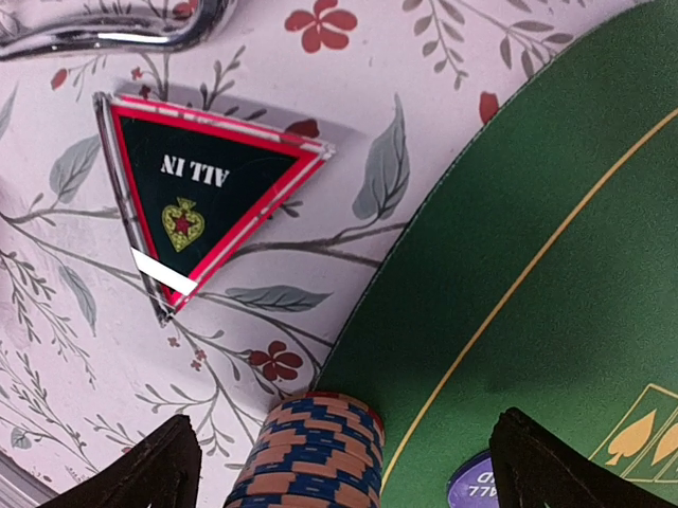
To get the purple disc centred in the shot as soon as possible, should the camera turn left or right?
[A] left
[B] right
[B] right

Would a gripper starting at the right edge of the image have less or more risk of hitting the purple disc than one at the left edge?
[A] less
[B] more
[B] more

